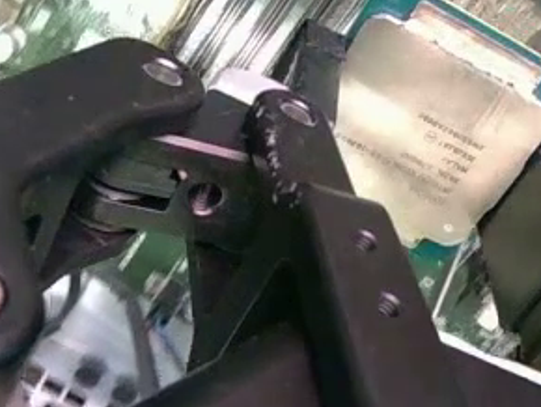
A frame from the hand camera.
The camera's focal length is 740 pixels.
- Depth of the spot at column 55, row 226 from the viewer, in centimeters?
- About 9.7 centimeters
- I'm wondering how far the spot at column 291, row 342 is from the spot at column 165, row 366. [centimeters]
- About 24.9 centimeters
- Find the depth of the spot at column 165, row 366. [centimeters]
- About 31.9 centimeters
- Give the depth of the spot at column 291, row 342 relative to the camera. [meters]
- About 0.080 meters
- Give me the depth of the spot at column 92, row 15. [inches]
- About 9.2 inches
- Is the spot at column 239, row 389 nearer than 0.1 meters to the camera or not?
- Yes
